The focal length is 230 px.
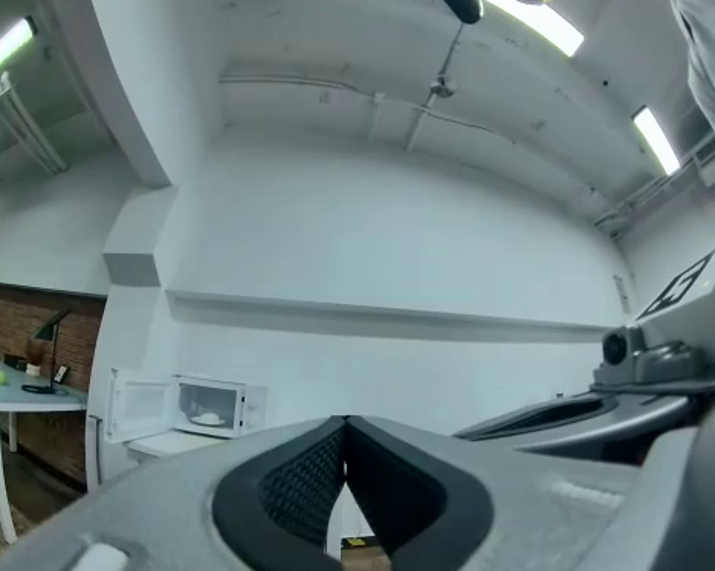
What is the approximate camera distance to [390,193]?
177.2cm

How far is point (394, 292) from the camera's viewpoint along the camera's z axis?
1420 mm

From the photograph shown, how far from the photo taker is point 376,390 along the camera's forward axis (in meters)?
1.31

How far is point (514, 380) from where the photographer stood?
1513 mm

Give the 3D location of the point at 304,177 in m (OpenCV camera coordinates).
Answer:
(-0.396, -0.828, 1.663)

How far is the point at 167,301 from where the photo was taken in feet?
3.78

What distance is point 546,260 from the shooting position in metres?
1.93

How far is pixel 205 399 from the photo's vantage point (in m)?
0.99

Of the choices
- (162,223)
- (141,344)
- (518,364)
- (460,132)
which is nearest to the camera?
(141,344)

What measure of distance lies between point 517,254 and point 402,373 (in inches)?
59.01

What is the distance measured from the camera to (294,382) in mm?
1235

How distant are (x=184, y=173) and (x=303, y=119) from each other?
3.751 ft

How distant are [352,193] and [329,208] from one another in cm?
24.5

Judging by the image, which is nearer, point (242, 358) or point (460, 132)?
point (242, 358)

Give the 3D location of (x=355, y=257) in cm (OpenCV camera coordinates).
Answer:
(-1.4, -18.1, 146.3)

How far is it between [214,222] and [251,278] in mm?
518

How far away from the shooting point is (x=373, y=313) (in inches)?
59.07

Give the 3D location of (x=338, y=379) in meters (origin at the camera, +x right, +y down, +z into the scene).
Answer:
(-0.113, 0.559, 1.294)

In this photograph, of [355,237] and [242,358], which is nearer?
[242,358]

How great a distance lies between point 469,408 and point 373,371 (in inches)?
29.34

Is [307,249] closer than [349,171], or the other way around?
[307,249]

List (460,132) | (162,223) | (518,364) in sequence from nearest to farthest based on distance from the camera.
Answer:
(162,223), (518,364), (460,132)

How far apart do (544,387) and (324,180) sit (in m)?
2.48
